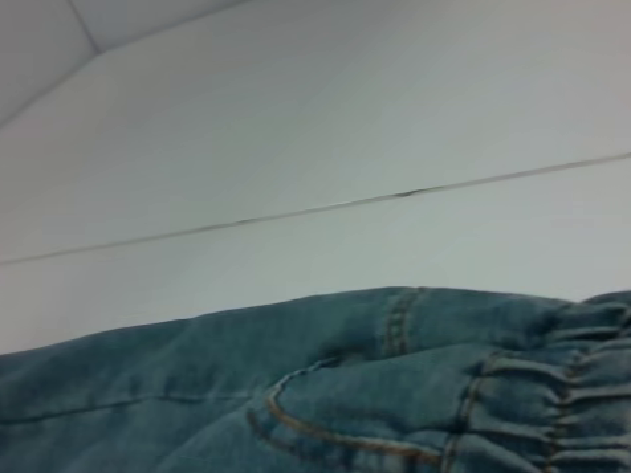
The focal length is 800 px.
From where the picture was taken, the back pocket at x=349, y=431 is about 8.8 inches away.
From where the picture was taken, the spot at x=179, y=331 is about 14.8 inches away.
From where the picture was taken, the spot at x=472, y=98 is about 20.8 inches away.
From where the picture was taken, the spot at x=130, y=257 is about 21.2 inches away.
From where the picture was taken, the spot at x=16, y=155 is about 35.8 inches away.
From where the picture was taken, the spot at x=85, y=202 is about 26.6 inches away.
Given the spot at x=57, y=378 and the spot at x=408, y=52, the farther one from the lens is the spot at x=408, y=52.
